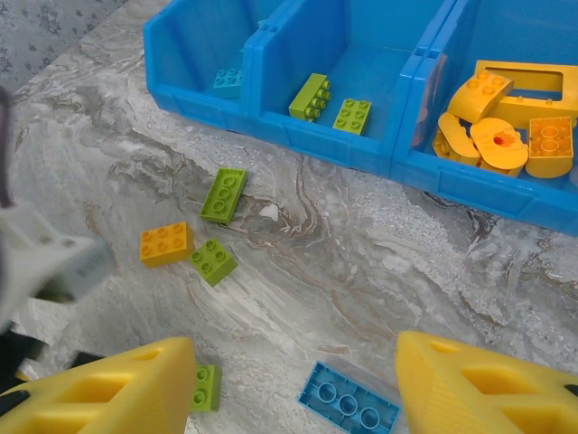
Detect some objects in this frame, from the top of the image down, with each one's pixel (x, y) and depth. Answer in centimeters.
- blue plastic bin: [234, 65]; 50.2 cm
- blue toy brick: [228, 84]; 45.4 cm
- orange toy brick: [485, 89]; 32.5 cm
- green toy brick: [312, 98]; 39.5 cm
- orange toy brick: [517, 110]; 34.5 cm
- green toy brick: [352, 116]; 38.4 cm
- orange toy brick: [452, 141]; 32.8 cm
- orange toy brick: [551, 145]; 31.4 cm
- orange toy brick: [500, 146]; 31.5 cm
- green toy brick: [219, 205]; 36.9 cm
- orange toy brick: [174, 242]; 33.6 cm
- green toy brick: [211, 260]; 32.2 cm
- green toy brick: [206, 397]; 26.1 cm
- blue toy brick: [352, 408]; 24.1 cm

